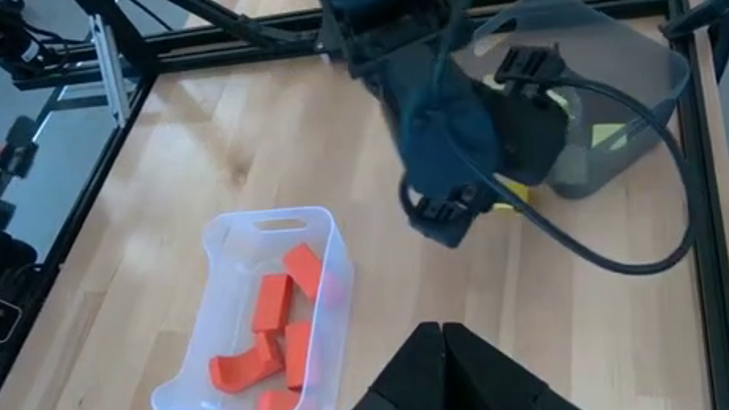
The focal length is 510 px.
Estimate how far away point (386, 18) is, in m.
0.32
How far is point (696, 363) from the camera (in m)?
0.39
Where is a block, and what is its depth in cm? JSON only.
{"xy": [277, 284], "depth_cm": 51.5}
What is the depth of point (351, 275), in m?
0.51
